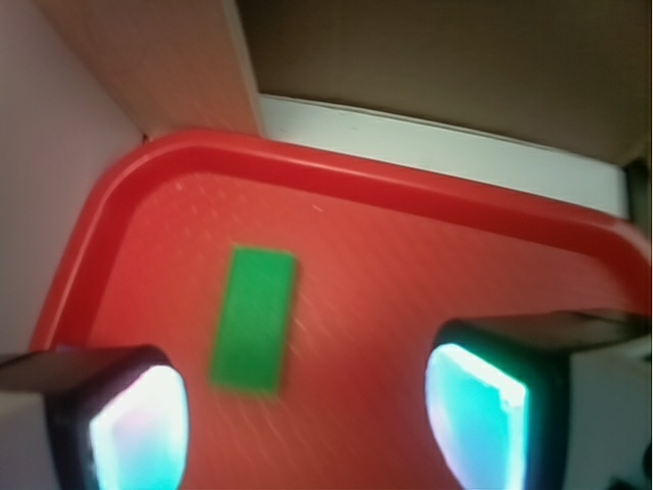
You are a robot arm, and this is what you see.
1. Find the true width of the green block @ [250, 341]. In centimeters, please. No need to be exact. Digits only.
3
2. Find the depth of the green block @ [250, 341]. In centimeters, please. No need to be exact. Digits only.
14
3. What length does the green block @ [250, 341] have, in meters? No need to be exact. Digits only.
0.06
